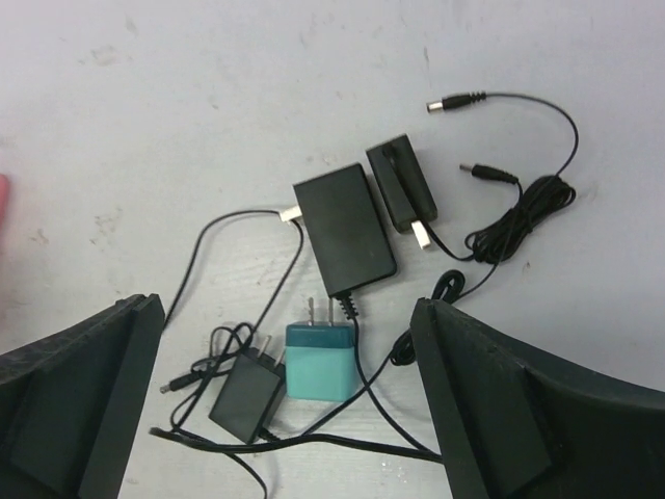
(1) Please report the distance between the lens and the spot at pixel x=357, y=273.
A: 27 centimeters
B: 17 centimeters
Solution: A
(2) So how far away from us is the spot at pixel x=369, y=324 in this picture?
A: 15 centimeters
B: 29 centimeters
C: 57 centimeters
D: 8 centimeters
Solution: B
(3) How far off is the spot at pixel x=125, y=73 from the spot at pixel x=473, y=224?
A: 120 centimeters
B: 59 centimeters
C: 29 centimeters
Solution: C
